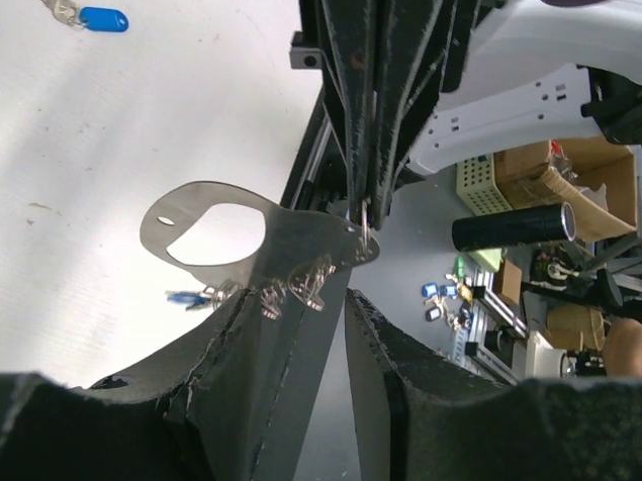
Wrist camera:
what is distance between the spot at pixel column 604, row 206 and the spot at pixel column 500, row 104
Give it in cm.
59.0 centimeters
Estimate depth: the spot at pixel column 604, row 206. Give it in cm.
91.2 centimeters
how far away is the spot at pixel column 149, row 77 from the camera in this shot
Give it in cm.
45.7 centimeters
Is the spot at pixel column 12, row 320 farther from the camera than the spot at pixel column 572, row 325?
no
Tell me the distance from the viewpoint to the spot at pixel column 500, row 104. Give it in cm.
47.4 centimeters
